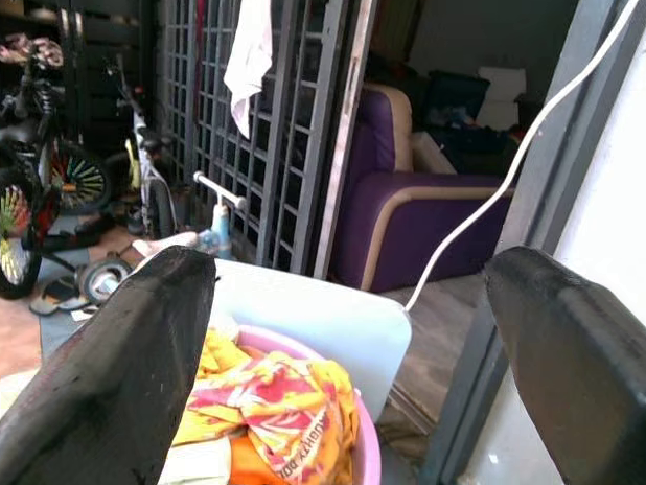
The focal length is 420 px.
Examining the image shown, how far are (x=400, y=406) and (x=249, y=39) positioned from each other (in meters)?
1.21

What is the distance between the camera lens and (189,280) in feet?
0.26

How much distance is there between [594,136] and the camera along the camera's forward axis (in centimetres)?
67.5

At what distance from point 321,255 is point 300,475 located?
123.8cm

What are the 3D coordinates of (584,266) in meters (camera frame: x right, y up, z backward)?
(0.465, -0.042, -0.751)

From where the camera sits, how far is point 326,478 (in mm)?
361

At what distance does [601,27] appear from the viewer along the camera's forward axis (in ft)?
1.98

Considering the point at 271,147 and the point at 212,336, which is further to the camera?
the point at 271,147

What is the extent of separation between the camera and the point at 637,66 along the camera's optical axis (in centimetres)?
65.8

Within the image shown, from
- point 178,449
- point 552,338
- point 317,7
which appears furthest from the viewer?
point 317,7

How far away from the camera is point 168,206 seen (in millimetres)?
1640

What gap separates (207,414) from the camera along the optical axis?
1.172 feet

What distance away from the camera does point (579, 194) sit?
73.4cm

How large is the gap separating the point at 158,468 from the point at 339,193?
1.44 m

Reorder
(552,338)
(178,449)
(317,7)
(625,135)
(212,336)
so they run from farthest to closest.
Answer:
(317,7) > (625,135) > (212,336) > (178,449) > (552,338)

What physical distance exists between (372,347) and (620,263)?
46.3cm

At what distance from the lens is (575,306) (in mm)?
71

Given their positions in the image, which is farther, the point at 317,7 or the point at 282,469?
the point at 317,7

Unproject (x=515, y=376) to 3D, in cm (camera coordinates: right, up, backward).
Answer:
(4.2, -2.9, -9.3)

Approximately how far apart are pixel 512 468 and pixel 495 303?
0.99 meters

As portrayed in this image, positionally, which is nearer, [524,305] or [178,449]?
[524,305]

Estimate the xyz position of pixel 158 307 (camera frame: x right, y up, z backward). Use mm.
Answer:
(-27, -11, -70)

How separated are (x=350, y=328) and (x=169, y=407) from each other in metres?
0.51
